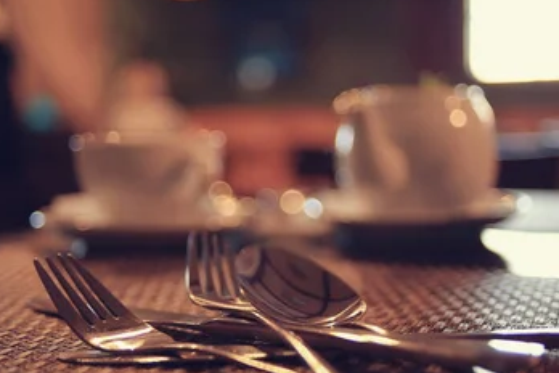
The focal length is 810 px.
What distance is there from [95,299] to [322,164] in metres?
1.44

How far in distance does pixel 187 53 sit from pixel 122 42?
60 cm

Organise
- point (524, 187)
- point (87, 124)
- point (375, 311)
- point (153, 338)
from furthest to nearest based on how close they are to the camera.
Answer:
1. point (87, 124)
2. point (524, 187)
3. point (375, 311)
4. point (153, 338)

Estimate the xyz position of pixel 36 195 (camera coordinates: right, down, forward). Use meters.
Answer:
(-0.92, 0.03, 3.10)

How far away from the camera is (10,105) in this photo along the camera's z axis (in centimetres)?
359

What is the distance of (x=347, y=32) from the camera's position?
641cm

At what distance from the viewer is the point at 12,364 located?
37 centimetres

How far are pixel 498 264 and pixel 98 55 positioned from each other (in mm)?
6808

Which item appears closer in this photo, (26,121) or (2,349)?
(2,349)

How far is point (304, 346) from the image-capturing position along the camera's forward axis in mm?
328

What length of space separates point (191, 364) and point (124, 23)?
7.06m

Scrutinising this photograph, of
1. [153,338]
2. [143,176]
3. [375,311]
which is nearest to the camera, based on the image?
[153,338]

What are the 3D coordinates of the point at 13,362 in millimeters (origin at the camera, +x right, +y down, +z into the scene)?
(-121, 80, 369)

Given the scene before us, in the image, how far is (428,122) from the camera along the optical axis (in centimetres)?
75

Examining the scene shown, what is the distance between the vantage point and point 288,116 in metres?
6.43

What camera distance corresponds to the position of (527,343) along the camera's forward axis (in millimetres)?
345

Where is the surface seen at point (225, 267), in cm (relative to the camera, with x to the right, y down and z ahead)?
(-3, 5, 51)

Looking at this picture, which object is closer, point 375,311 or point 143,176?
point 375,311

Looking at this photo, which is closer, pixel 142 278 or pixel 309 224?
pixel 142 278

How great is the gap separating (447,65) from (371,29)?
67 cm

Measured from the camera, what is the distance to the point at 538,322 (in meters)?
0.43

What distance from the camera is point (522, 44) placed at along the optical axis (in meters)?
5.95

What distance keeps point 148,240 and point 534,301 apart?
1.19 feet
